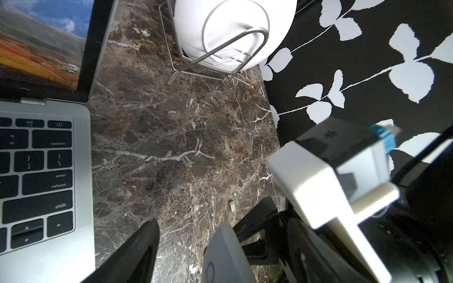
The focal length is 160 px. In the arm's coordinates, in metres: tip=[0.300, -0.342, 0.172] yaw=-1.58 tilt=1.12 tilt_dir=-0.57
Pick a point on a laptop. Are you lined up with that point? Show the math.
Laptop: pixel (54, 33)
Spot straight below the gripper: (126, 218)
Error right in the image ≈ -0.105 m
Error up in the image ≈ 0.124 m
Image right, in the arm's axes = (cos(yaw), sin(yaw)) = (cos(-1.58), sin(-1.58)) = (-0.009, -1.000)
Image up, in the arm's axes = (-sin(yaw), cos(yaw)) = (1.000, -0.009)
Move = error right · image right + error up · image up = -0.105 · (-0.009, -1.000) + 0.124 · (1.000, -0.009) = (0.125, 0.104) m
New position = tip + move = (0.300, -0.342) + (0.125, 0.104) = (0.425, -0.238) m
Length of the move = √(0.125² + 0.104²) = 0.163 m
Lined up (within 0.02 m)? 0.163 ≥ 0.02, so no
